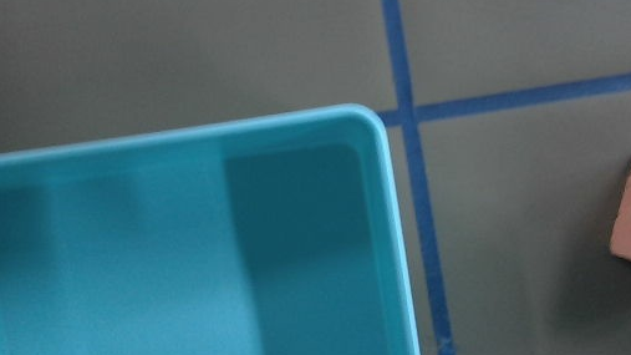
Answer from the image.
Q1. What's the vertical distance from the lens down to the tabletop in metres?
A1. It's 0.336m up.

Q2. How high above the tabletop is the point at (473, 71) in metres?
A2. Its height is 0.000m.

